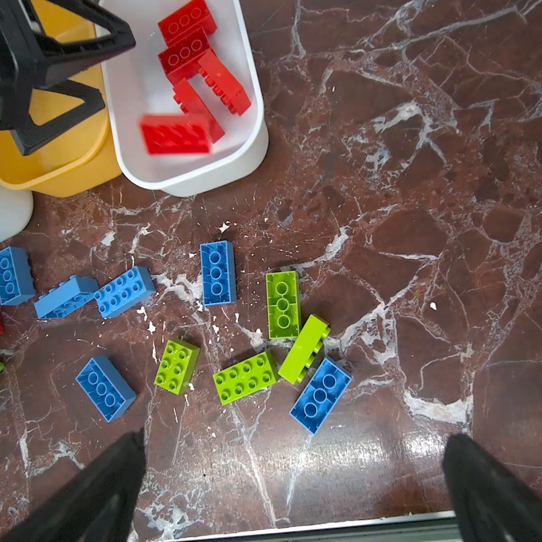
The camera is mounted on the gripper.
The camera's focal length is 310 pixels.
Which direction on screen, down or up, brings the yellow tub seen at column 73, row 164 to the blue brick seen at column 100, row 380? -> down
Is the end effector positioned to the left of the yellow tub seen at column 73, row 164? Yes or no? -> no
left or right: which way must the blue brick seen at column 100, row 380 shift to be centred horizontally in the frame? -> right
